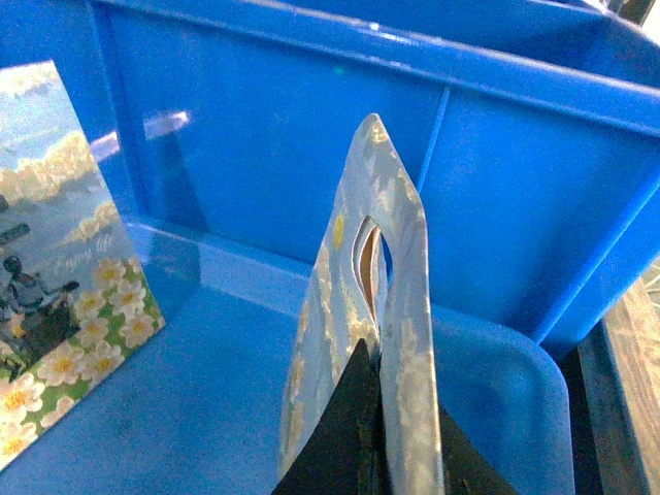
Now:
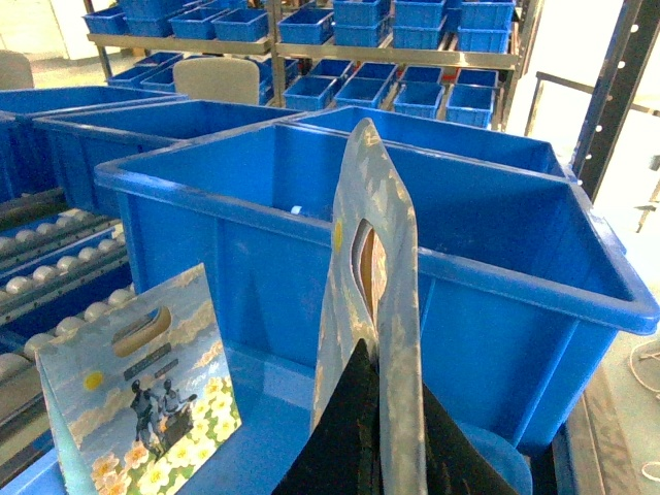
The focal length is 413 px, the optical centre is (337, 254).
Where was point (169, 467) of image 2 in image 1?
[41, 386]
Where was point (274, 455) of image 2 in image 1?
[211, 363]
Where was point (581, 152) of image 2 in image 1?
out of view
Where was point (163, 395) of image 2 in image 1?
[7, 281]
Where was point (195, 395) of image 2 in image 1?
[75, 283]
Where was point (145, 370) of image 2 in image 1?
out of view
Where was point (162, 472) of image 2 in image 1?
[28, 394]
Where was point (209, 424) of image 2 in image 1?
[109, 325]
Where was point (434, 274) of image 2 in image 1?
[450, 78]
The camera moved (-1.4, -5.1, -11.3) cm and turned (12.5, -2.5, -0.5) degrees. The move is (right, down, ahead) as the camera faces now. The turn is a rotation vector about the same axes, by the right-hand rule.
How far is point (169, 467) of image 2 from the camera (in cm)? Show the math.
Same point in image 1: (41, 386)
Lens distortion: small
Without the rotation = (41, 386) rotated by (-12.5, 2.5, 0.5) degrees = (38, 486)
Parallax in x = 38 - 169 = -131 px
Pixels from centre = 38 - 337 = -299 px
Depth = (focal length × move right - pixels from centre × move ahead) / parallax = (413 × (-1.4) - (-299) × (-11.3)) / (-131) = (-578.2 - 3378.7) / (-131) = -3956.9 / (-131) = 30.2 cm
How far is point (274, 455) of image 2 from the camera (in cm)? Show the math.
Same point in image 1: (211, 363)
Lens distortion: small
Without the rotation = (211, 363) rotated by (-12.5, 2.5, 0.5) degrees = (219, 464)
Parallax in x = 219 - 274 = -55 px
Pixels from centre = 219 - 337 = -118 px
Depth = (focal length × move right - pixels from centre × move ahead) / parallax = (413 × (-1.4) - (-118) × (-11.3)) / (-55) = (-578.2 - 1333.4) / (-55) = -1911.6 / (-55) = 34.8 cm
